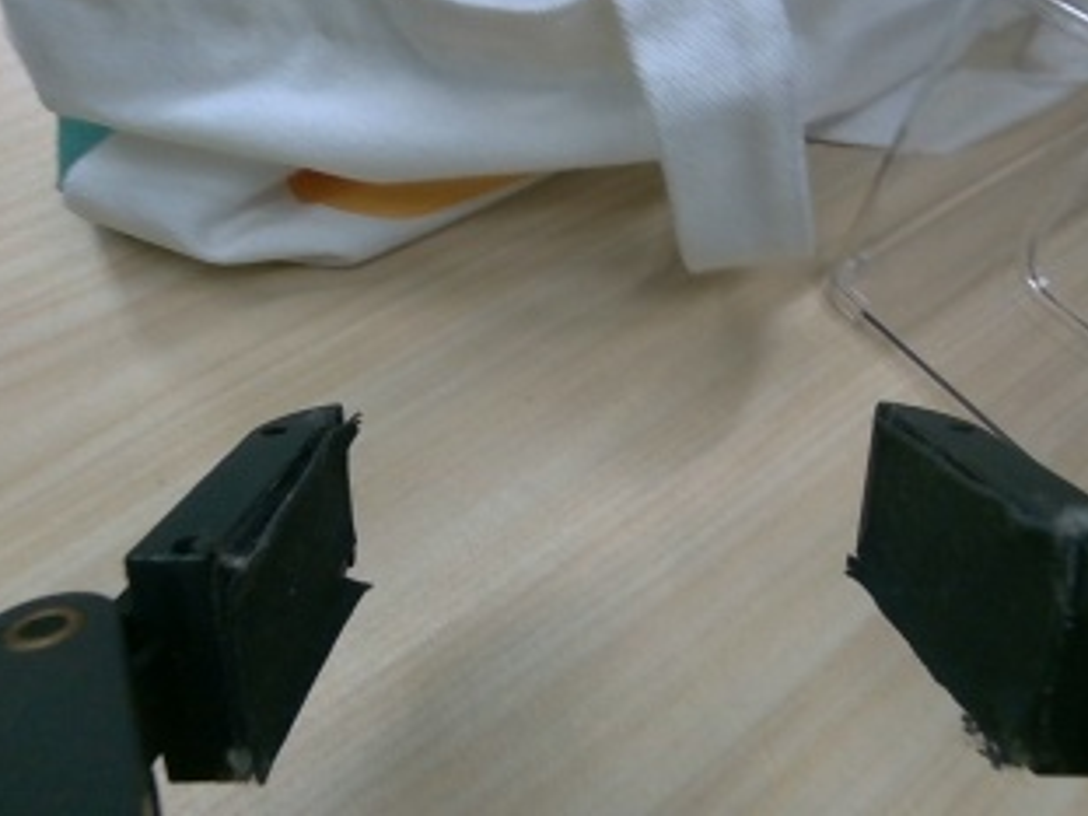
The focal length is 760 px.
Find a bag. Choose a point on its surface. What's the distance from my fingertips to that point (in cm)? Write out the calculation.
Where the fingertips would meet: at (614, 446), depth ≈ 11.4 cm
Bag: at (306, 113), depth ≈ 14.7 cm
Forward = object depth − fingertip depth = 14.7 − 11.4 = 3.3 cm
Right of the fingertips ≈ -5.7 cm
Down from the fingertips ≈ -6.2 cm
Straight-line distance = √(forward² + right² + down²) = √(3.3² + (-5.7)² + (-6.2)²) = 9.0 cm
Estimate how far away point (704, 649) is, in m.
0.139
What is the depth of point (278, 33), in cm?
14.2
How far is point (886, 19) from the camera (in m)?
0.161
